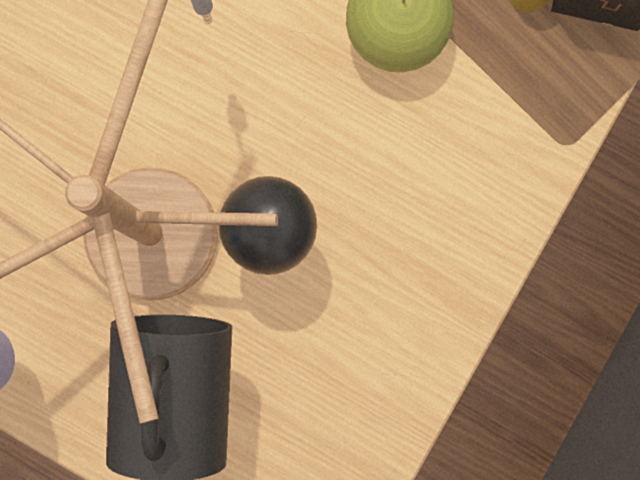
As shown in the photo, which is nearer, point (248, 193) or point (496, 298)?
point (248, 193)

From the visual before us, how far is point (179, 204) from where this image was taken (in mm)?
760

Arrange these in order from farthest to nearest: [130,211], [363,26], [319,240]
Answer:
[319,240], [363,26], [130,211]

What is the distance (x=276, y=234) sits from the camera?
2.142 feet

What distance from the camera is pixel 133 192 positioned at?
0.761 metres

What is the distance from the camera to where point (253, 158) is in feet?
2.552

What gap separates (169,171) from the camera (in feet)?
2.508

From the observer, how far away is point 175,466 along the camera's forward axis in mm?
614

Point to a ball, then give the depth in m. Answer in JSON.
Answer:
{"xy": [270, 240], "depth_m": 0.653}

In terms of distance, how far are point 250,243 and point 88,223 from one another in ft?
0.341

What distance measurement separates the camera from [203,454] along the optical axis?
2.043 feet

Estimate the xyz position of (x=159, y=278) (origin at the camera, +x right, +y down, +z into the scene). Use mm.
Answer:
(-119, 29, 755)

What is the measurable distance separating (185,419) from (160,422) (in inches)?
0.59

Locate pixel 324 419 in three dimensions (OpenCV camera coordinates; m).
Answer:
(0.003, 0.134, 0.759)

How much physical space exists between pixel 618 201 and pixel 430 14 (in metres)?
0.984

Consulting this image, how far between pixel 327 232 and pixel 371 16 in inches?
6.48

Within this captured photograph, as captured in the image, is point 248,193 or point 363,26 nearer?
point 248,193

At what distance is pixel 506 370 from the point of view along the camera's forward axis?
1.587 metres
